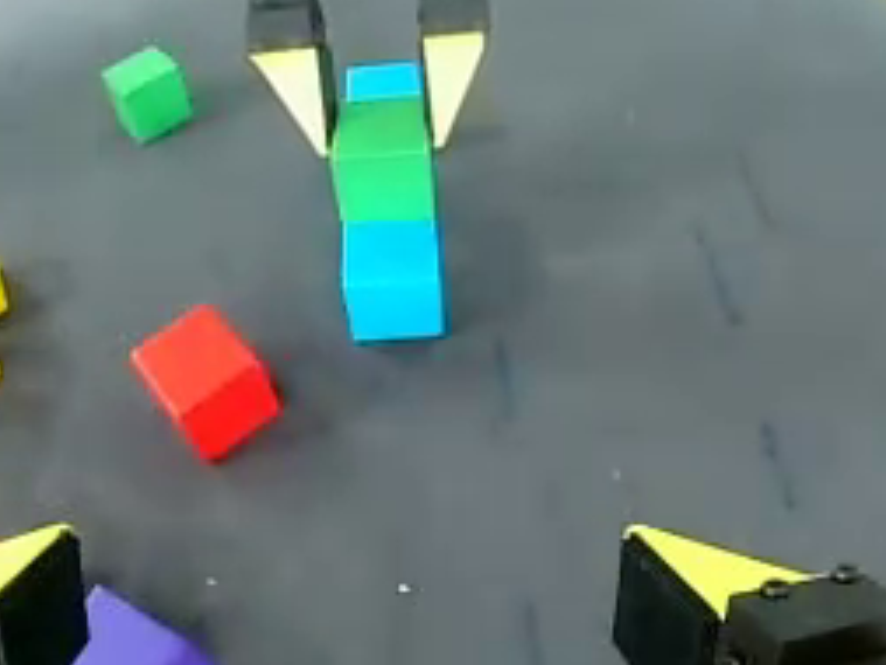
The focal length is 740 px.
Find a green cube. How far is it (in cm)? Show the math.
Pixel: (379, 148)
Edges: (333, 162), (427, 158)
Apparent span = sqrt((427 - 333)^2 + (162 - 158)^2) = 94 px
True span: about 2.8 cm
Depth = focal length * true span / apparent span = 740 * 2.8 / 94 = 22.0 cm
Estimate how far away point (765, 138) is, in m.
0.294
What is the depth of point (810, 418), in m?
0.205
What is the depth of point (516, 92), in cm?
33.1
